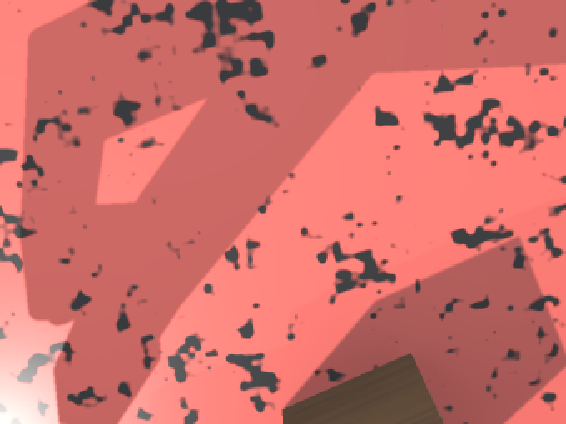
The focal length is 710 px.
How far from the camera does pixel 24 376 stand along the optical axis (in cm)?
12.5

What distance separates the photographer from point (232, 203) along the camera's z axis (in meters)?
0.12

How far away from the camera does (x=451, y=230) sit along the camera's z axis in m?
0.12

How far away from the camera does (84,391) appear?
0.13 metres

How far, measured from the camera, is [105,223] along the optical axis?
0.12 m

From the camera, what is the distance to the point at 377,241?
0.396ft
